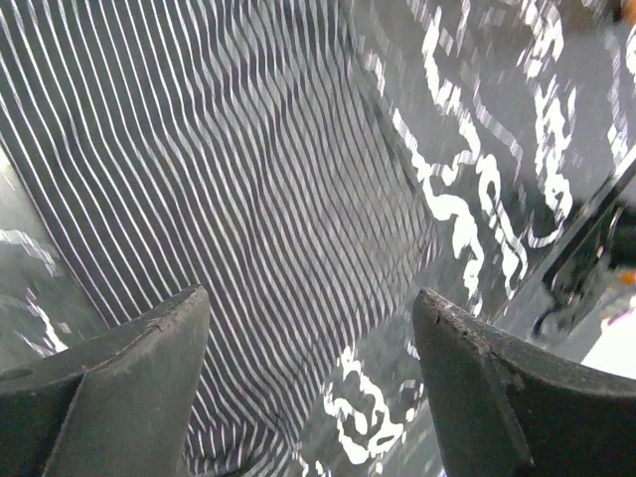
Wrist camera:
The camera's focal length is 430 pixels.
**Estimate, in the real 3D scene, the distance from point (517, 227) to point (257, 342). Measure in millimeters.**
221 mm

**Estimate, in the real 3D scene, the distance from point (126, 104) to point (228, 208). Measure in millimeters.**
63 mm

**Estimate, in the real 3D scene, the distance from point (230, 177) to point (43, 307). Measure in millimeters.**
98 mm

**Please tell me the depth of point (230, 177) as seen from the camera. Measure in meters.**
0.210 m

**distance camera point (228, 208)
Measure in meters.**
0.211 m

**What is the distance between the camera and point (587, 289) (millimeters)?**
386 mm

